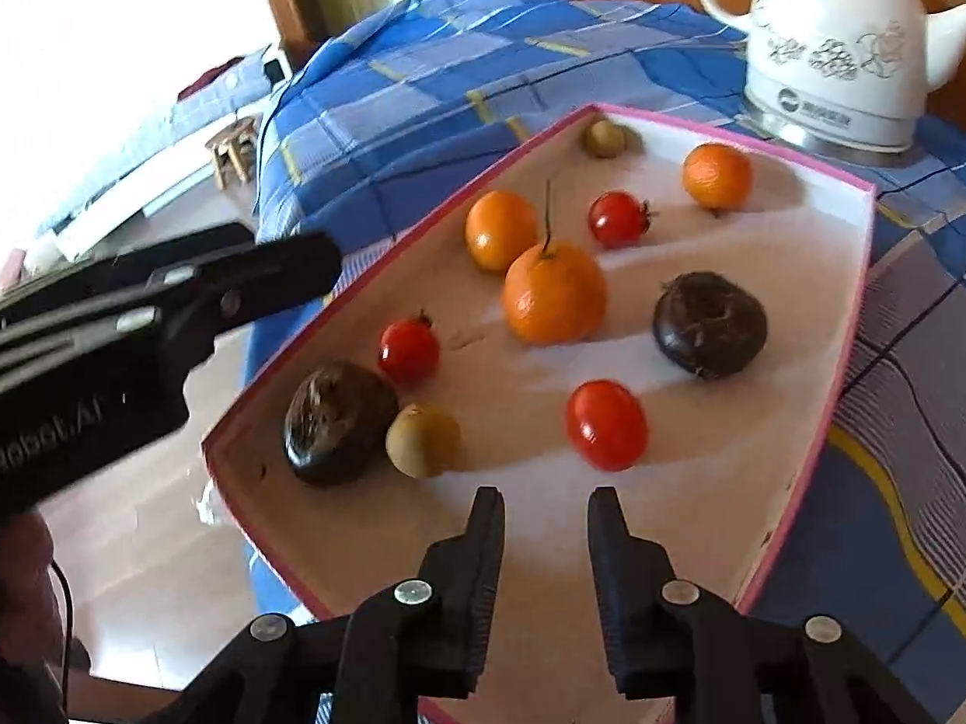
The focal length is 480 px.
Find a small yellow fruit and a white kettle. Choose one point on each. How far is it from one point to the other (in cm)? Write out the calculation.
Small yellow fruit: pixel (423, 440), depth ≈ 15.1 cm
White kettle: pixel (846, 53), depth ≈ 21.2 cm
Gap in the image plane ≈ 32.8 cm
Depth gap = 21.2 − 15.1 = 6.1 cm
Total distance = √(gap in the image plane² + depth gap²) = √(32.8² + 6.1²) = 33.4 cm
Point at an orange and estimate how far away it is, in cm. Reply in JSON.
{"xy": [716, 176], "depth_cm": 21.9}
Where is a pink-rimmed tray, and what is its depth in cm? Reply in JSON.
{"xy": [720, 478], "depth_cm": 15.5}
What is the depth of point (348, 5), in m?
2.83
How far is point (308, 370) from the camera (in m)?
0.19
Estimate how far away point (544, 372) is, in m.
0.19
